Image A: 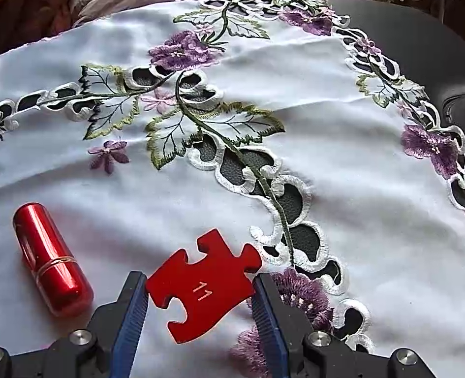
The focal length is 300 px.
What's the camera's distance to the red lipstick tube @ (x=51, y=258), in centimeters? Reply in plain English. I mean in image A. The red lipstick tube @ (x=51, y=258) lies at roughly 13.1 cm from the camera.
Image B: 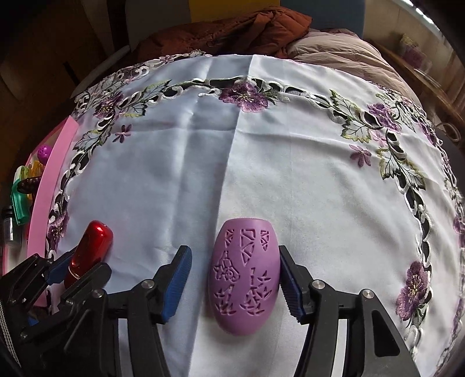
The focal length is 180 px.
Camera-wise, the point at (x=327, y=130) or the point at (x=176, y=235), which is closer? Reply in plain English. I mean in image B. When the point at (x=327, y=130) and the point at (x=176, y=235) are compared by distance to the camera, the closer is the point at (x=176, y=235).
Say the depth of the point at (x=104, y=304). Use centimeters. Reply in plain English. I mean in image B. The picture puts the point at (x=104, y=304) at a depth of 5.4 cm.
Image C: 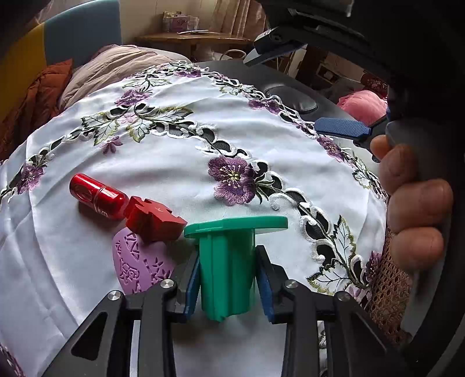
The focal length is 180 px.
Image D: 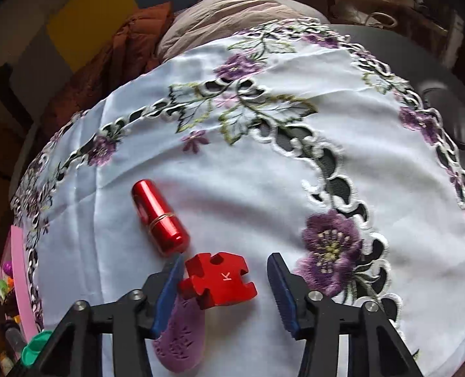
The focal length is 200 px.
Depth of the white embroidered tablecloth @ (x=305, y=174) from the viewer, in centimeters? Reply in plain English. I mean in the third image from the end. The picture puts the white embroidered tablecloth @ (x=305, y=174) at a depth of 13.9 cm.
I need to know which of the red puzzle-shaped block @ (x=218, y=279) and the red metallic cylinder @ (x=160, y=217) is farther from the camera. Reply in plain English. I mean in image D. Comparing how far the red puzzle-shaped block @ (x=218, y=279) and the red metallic cylinder @ (x=160, y=217) are from the camera, the farther is the red metallic cylinder.
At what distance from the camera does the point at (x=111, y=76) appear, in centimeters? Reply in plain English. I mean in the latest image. Looking through the camera, the point at (x=111, y=76) is about 41.0 cm away.
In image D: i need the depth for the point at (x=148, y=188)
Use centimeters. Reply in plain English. The distance from the camera to the point at (x=148, y=188) is 15.4 cm.
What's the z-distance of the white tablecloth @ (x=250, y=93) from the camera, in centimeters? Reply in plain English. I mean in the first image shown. The estimated depth of the white tablecloth @ (x=250, y=93) from the camera is 22.4 cm.
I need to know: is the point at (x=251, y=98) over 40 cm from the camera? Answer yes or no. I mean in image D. No.
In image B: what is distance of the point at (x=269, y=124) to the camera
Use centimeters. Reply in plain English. Measured from the camera, the point at (x=269, y=124) is 16.1 cm away.
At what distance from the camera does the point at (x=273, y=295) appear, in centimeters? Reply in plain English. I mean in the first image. As far as I can tell, the point at (x=273, y=295) is 10.1 cm from the camera.
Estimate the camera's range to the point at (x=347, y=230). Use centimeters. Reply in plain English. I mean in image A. Looking through the camera, the point at (x=347, y=230) is about 17.1 cm away.
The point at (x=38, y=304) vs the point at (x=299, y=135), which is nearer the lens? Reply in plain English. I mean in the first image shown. Of the two, the point at (x=38, y=304) and the point at (x=299, y=135), the one nearest the camera is the point at (x=38, y=304).
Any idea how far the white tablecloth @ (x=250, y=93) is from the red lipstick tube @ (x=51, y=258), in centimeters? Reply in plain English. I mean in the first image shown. Straight-line distance, the white tablecloth @ (x=250, y=93) to the red lipstick tube @ (x=51, y=258): 17.7 cm.
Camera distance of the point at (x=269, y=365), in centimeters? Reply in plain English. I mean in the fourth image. The range from the camera to the point at (x=269, y=365) is 9.3 cm.
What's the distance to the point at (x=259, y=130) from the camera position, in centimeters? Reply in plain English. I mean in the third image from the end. The estimated depth of the point at (x=259, y=130) from the camera is 15.8 cm.
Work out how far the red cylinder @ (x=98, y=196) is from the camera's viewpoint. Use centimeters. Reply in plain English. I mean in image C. The camera sees the red cylinder @ (x=98, y=196) at a depth of 11.7 cm.
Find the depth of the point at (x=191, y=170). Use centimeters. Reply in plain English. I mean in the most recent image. The point at (x=191, y=170) has a depth from the camera of 17.3 cm.
